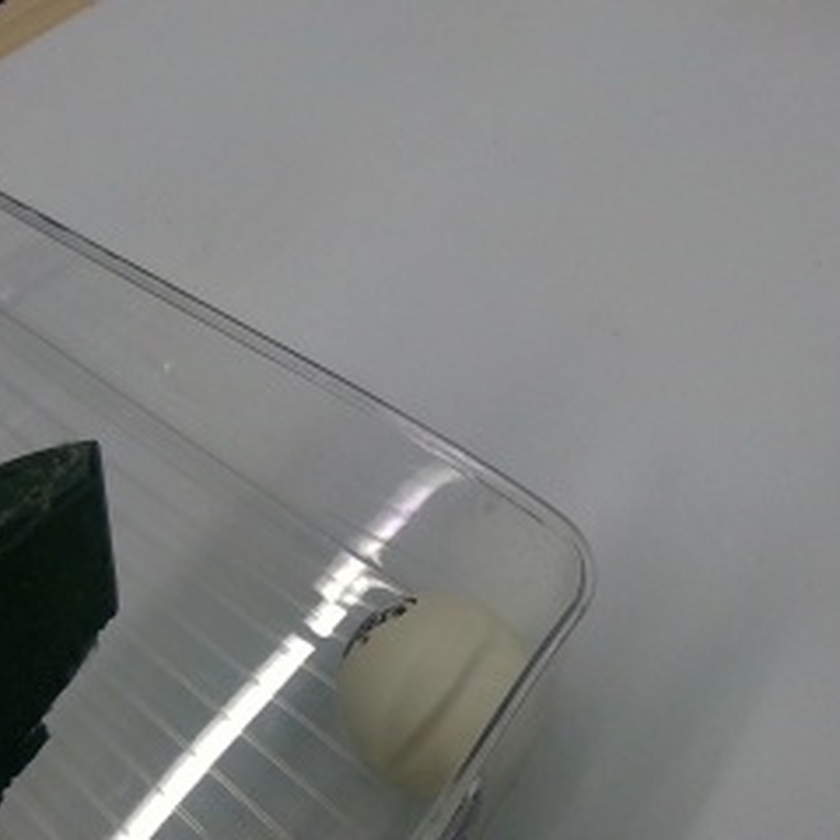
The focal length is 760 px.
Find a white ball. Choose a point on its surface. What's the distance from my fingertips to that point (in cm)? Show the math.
Where the fingertips would meet: pixel (481, 471), depth: about 11.4 cm
White ball: pixel (435, 656), depth: about 14.5 cm
Ahead = object depth - fingertip depth = 14.5 - 11.4 = 3.1 cm
Right of the fingertips: about -0.6 cm
Down from the fingertips: about 3.8 cm
Total distance = sqrt(ahead^2 + right^2 + down^2) = sqrt(3.1^2 + (-0.6)^2 + 3.8^2) = 4.9 cm
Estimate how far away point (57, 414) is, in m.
0.242
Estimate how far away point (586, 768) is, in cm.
17.3
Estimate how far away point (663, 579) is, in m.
0.197
